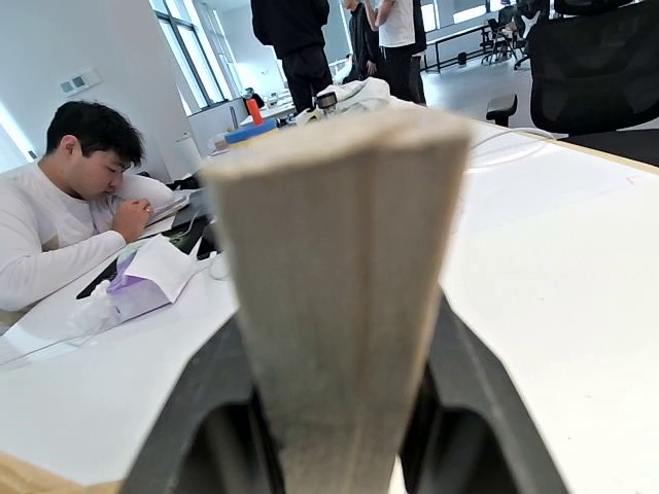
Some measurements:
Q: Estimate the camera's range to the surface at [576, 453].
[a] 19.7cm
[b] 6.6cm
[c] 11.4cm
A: a
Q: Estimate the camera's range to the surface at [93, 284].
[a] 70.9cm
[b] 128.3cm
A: a
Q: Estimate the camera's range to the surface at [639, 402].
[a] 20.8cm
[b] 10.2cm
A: a
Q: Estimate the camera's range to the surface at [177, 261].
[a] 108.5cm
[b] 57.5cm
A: b
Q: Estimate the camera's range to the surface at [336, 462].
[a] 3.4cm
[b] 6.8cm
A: b
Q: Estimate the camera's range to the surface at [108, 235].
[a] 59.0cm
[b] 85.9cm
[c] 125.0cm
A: b
